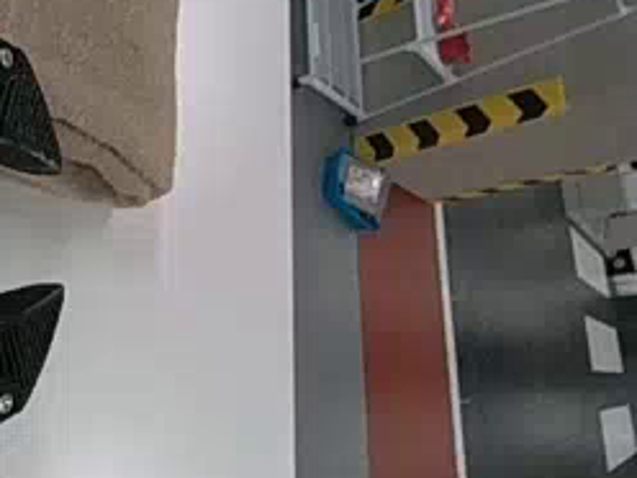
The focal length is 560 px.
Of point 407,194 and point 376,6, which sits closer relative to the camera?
point 376,6

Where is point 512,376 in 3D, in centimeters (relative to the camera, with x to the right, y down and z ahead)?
(124.3, 89.3, 380.6)

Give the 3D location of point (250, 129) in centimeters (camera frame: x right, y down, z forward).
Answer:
(-5.6, -8.8, 44.2)

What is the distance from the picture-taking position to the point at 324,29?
2162 mm

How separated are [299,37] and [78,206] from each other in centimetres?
199.5

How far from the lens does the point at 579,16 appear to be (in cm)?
194.0

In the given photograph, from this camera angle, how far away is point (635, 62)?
6.023ft

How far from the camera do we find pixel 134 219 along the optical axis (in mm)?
335

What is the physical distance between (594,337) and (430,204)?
416.5 cm

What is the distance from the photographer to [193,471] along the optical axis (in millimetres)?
342

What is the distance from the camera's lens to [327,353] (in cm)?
203.3

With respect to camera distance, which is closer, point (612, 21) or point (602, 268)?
point (612, 21)

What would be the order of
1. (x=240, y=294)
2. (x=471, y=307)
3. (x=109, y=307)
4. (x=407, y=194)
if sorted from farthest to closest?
(x=471, y=307) → (x=407, y=194) → (x=240, y=294) → (x=109, y=307)

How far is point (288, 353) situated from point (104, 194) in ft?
0.674

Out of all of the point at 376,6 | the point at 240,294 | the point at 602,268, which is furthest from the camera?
the point at 602,268

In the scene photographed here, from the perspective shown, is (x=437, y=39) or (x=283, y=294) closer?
(x=283, y=294)

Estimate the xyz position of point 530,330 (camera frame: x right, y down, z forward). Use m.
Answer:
(1.544, 0.672, 4.329)

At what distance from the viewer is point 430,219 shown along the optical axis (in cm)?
307.9

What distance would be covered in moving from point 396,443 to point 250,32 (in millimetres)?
2214

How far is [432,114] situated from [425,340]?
45.07 inches

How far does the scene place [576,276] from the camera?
242.90 inches

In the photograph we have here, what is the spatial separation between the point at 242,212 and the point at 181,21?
0.483 feet

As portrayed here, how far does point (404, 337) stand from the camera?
2.606m
